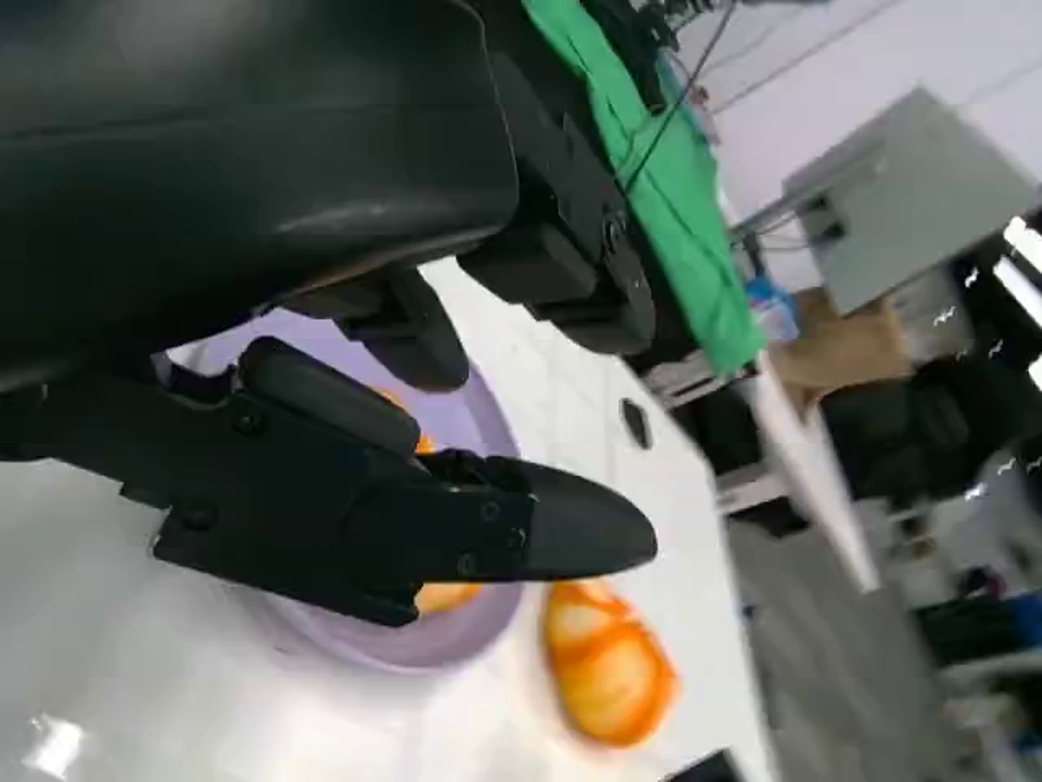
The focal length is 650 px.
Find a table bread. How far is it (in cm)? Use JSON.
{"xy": [606, 668], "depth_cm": 34.6}
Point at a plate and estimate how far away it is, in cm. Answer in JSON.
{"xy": [399, 644], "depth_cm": 26.6}
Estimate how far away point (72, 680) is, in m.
0.18
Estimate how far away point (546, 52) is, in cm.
68.5
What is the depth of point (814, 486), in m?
1.13
